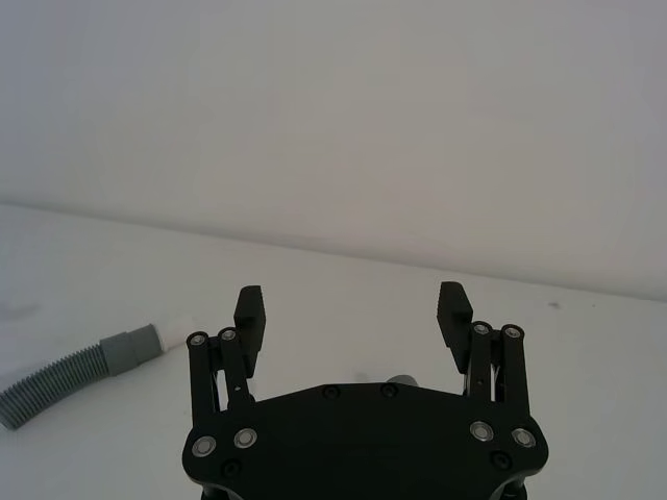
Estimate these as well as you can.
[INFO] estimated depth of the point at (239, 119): 42 cm
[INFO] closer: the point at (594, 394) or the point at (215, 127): the point at (594, 394)
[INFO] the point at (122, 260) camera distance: 43 cm
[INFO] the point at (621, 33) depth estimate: 30 cm
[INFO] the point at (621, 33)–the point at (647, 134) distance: 8 cm
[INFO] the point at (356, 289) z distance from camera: 41 cm
